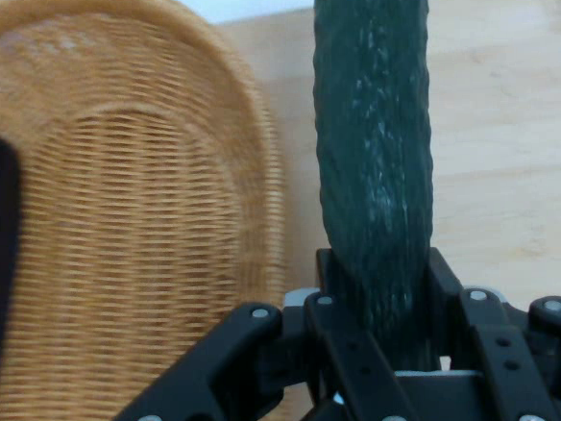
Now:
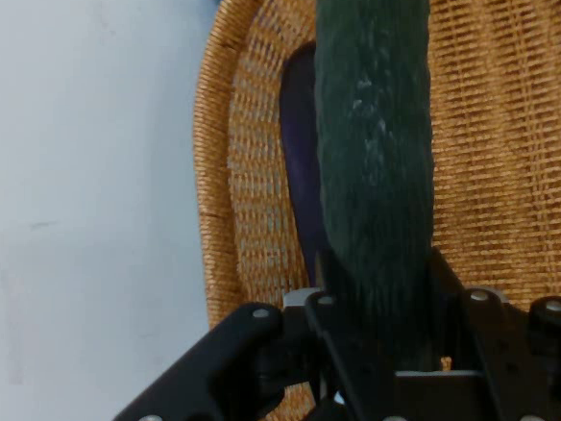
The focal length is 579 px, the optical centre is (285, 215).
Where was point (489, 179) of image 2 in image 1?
[113, 289]
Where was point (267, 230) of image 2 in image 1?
out of view
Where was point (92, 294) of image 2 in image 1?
out of view
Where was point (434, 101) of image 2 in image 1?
[88, 211]
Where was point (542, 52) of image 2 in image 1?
[176, 194]
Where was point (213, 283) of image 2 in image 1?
out of view
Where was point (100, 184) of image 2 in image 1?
out of view
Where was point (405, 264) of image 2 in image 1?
moved
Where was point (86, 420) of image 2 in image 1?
out of view
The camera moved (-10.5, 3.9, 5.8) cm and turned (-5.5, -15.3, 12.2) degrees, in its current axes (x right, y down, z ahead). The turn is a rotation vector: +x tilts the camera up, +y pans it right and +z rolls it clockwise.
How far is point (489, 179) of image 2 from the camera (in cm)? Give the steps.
In image 1: (113, 289)
Lens distortion: small
Corrected for the turn = (113, 289) rotated by (5.5, 15.3, -12.2) degrees = (285, 248)
Disparity in x = 285 − 489 = -204 px
Pixels from centre = 285 − 285 = 0 px
Depth = (focal length × move right − pixels from centre × move ahead) ÷ disparity = (579 × (-10.5) − 0 × 5.8) ÷ (-204) = (-6079.5 − 0) ÷ (-204) = -6079.5 ÷ (-204) = 29.8 cm
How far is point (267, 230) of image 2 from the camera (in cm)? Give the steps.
In image 1: out of view, so can't triangulate
Estimated depth ≈ 29.2 cm
